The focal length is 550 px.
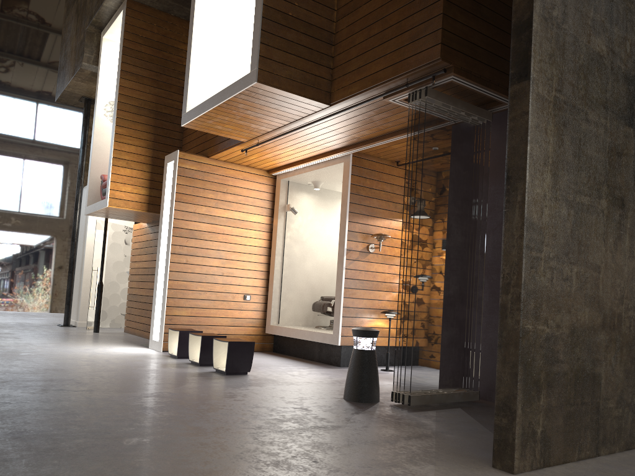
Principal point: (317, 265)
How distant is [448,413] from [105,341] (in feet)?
21.4

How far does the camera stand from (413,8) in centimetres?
508

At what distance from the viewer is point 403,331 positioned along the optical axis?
16.8 feet

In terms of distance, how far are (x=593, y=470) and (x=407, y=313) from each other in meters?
2.15

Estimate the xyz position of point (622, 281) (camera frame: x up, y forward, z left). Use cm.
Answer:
(-11, 390, -216)

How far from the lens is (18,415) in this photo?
3766 millimetres

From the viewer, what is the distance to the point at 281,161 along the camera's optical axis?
8.63 m

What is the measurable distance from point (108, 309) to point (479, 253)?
353 inches

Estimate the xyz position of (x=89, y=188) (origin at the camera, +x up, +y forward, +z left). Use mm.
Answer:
(1433, 10169, 4219)

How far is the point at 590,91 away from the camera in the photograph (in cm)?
368

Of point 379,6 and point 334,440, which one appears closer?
point 334,440

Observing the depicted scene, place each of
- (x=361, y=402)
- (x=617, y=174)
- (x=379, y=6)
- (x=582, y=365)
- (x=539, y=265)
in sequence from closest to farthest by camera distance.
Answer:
1. (x=539, y=265)
2. (x=582, y=365)
3. (x=617, y=174)
4. (x=361, y=402)
5. (x=379, y=6)

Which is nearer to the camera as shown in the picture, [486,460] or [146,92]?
[486,460]

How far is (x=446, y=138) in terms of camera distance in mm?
5308

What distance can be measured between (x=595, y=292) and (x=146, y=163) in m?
7.64

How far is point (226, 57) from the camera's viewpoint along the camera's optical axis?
7.36 m

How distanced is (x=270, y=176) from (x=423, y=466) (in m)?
6.87

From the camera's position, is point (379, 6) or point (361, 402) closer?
point (361, 402)

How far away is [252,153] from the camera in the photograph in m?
8.26

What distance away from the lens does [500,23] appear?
17.2ft

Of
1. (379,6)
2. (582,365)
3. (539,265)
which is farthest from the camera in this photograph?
(379,6)

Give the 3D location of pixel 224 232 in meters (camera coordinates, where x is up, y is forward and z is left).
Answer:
(0.53, 8.85, 1.49)

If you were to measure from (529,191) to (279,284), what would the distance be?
630 centimetres
